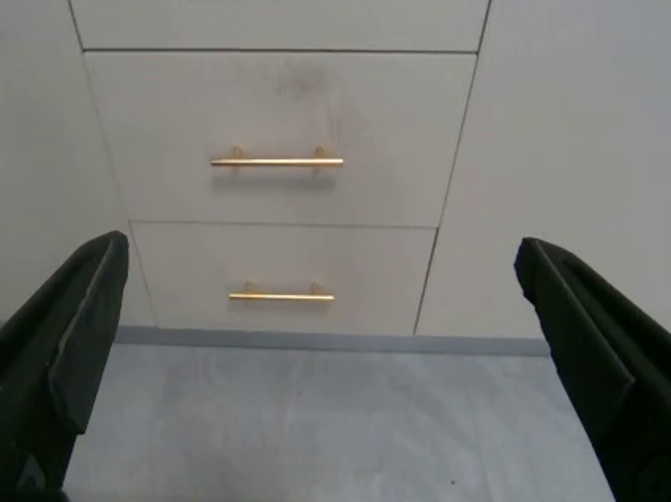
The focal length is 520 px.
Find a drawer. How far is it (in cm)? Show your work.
Position in the image: (365, 262)
Edges: (146, 275), (423, 282)
Size in the image = sqrt((423 - 146)^2 + (282 - 275)^2) = 277 px
True size ≈ 40.5 cm
Depth = focal length * true size / size in the image = 520 * 40.5 / 277 = 76.0 cm
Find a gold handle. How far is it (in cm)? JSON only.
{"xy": [319, 161], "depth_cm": 58.1}
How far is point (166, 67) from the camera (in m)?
0.531
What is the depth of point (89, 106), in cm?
56.7
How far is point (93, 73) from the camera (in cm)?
54.0
